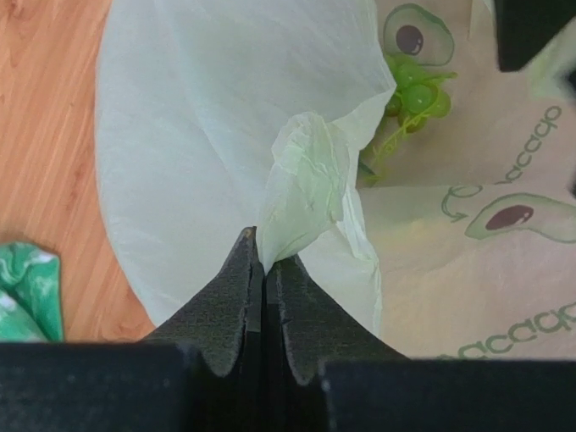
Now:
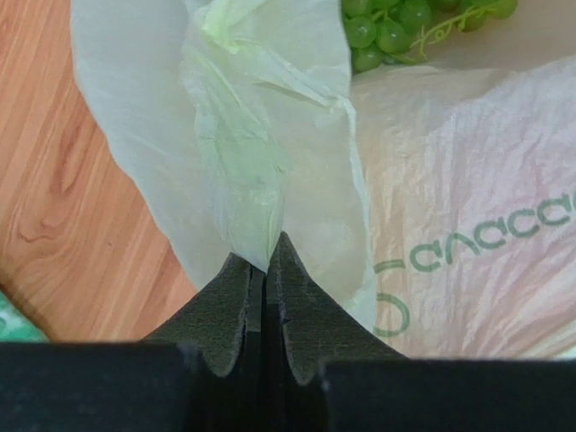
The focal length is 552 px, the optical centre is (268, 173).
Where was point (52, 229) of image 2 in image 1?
[130, 331]
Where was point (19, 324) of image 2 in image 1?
hidden
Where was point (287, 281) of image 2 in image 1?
on the gripper
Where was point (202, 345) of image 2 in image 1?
on the gripper
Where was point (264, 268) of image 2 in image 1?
on the gripper
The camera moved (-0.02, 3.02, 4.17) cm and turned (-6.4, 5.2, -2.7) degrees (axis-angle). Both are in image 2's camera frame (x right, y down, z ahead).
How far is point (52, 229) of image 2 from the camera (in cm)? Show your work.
Match in image 1: (130, 331)
Lens distortion: small
Corrected for the turn = (130, 331) rotated by (6.4, -5.2, 2.7) degrees = (74, 262)
Disparity in y = 262 - 229 = 33 px
Pixels from centre = 262 - 173 = 89 px
Depth = (focal length · move down - pixels from centre · move ahead) / disparity = (552 · 3.02 - 89 · 4.17) / 33 = (1667.04 - 371.13) / 33 = 1295.91 / 33 = 39.3 cm
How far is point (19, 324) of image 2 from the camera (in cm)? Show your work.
Match in image 1: hidden, so can't triangulate
Depth ≈ 37.4 cm
